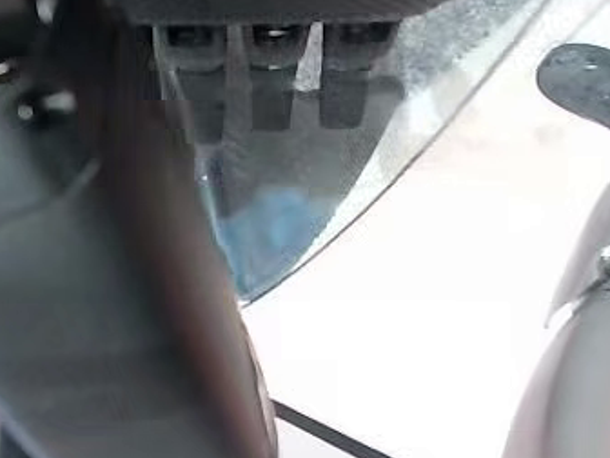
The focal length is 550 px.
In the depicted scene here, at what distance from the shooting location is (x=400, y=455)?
982 millimetres

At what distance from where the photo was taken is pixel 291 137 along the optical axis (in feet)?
0.572

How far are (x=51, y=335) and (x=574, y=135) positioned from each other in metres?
0.652

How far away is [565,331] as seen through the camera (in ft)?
1.054

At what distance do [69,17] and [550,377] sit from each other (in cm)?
29.8

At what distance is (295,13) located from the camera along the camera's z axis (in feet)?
0.251

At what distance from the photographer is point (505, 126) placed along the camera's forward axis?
2.101ft

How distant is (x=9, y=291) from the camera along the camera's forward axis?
0.052 meters

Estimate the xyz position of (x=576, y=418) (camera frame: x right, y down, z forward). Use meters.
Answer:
(0.116, 0.081, 0.268)

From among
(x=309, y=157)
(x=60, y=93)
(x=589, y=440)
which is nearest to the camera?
(x=60, y=93)

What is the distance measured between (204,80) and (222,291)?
0.071 meters

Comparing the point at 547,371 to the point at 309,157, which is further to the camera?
the point at 547,371

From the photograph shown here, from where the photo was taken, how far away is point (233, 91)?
0.138 meters

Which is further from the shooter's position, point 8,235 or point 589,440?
point 589,440

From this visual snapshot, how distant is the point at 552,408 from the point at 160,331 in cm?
25.7

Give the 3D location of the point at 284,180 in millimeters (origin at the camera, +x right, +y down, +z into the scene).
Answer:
(-8, -17, 191)

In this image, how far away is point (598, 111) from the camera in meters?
0.590

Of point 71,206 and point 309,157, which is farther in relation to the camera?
point 309,157

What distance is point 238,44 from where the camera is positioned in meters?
0.129

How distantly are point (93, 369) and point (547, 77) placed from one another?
0.624 meters

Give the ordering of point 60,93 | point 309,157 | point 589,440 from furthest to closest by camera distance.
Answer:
point 589,440 → point 309,157 → point 60,93

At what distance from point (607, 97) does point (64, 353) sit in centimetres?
63.2

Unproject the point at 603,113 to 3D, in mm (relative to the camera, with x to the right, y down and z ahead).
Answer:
(294, -118, 587)
